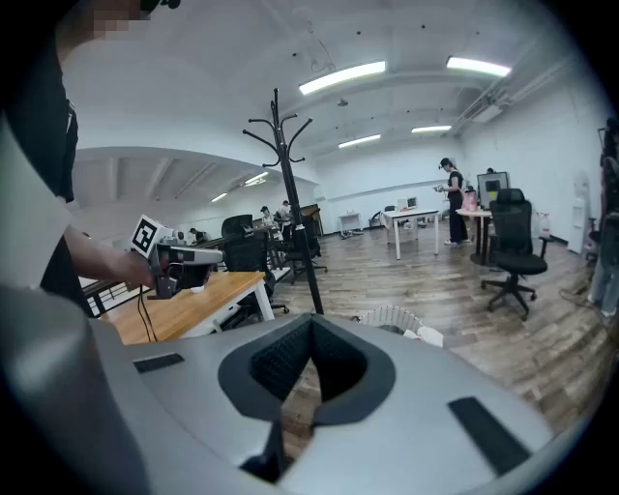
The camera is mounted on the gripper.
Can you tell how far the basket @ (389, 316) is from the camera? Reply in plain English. About 0.80 m.
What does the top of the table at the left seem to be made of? It seems to be made of wood.
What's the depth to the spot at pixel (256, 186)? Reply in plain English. I'd estimate 5.82 m.
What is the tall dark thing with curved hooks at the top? A coat rack
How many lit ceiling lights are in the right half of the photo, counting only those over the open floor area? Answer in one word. Four
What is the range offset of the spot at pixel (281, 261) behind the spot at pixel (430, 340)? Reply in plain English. The spot at pixel (281, 261) sits 3.00 m further back.
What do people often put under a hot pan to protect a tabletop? A trivet or heat mat
